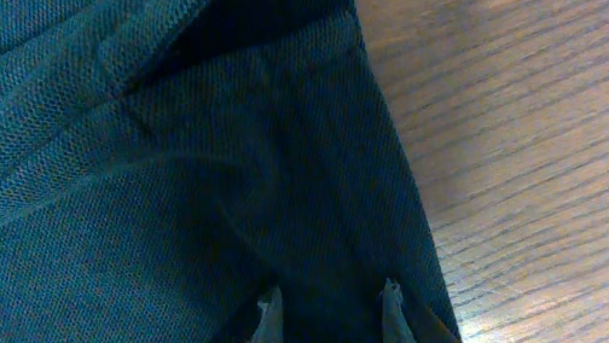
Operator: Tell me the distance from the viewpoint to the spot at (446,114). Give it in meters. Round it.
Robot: 0.09 meters
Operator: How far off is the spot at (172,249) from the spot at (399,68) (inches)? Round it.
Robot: 3 inches
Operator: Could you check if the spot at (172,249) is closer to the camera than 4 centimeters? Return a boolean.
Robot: false
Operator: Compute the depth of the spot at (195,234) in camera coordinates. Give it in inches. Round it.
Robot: 4 inches
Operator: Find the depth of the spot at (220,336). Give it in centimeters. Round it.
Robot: 7 centimeters
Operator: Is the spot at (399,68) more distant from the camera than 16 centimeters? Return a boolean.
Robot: false
